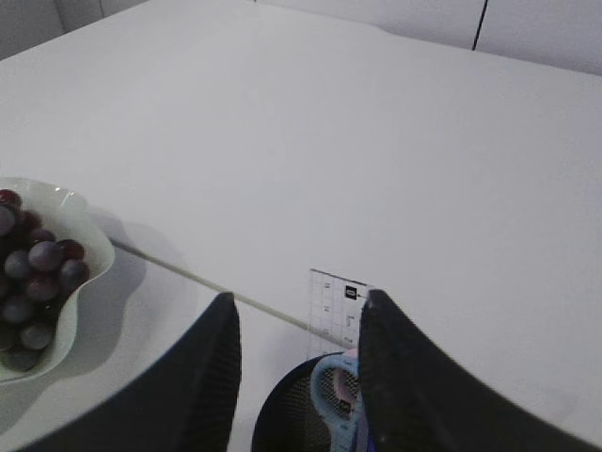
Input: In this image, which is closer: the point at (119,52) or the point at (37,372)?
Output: the point at (37,372)
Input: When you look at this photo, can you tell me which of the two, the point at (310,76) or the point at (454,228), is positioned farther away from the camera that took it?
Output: the point at (310,76)
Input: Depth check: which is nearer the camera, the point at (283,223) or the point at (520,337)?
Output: the point at (520,337)
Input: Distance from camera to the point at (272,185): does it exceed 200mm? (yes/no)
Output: yes
